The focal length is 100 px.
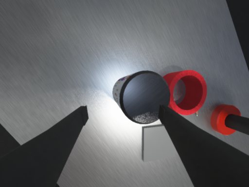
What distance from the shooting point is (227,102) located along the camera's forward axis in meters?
0.309

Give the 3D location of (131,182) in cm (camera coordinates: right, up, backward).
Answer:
(1.9, -23.4, -26.5)

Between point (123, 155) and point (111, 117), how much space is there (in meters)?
0.103

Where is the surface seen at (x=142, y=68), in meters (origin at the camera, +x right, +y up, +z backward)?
(0.044, 0.061, -0.243)

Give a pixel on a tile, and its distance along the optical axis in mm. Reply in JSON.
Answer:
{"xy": [156, 143], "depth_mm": 259}

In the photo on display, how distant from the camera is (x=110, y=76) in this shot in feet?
0.751

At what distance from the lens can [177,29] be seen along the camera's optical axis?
9.94 inches

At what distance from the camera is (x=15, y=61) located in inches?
7.49

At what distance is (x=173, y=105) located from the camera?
215 mm

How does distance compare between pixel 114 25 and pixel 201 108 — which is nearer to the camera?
pixel 114 25

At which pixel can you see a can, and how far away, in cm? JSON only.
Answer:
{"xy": [141, 96], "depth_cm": 13.1}

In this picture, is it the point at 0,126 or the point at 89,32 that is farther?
the point at 0,126

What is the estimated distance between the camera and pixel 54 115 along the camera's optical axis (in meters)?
0.212

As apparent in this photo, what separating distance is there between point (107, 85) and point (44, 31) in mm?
157

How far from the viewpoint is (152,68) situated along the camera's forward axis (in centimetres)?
24.8

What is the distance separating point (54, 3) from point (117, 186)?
432 millimetres

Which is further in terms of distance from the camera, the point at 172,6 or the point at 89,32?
the point at 172,6

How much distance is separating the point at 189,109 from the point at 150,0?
0.866ft

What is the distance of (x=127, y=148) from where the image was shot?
0.832 ft
